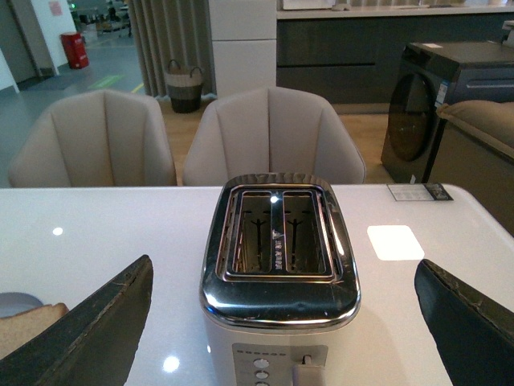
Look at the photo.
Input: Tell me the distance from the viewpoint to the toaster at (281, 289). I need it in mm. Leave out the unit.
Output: 279
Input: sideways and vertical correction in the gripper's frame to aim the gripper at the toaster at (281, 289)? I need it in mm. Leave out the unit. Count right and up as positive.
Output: [13, -140]
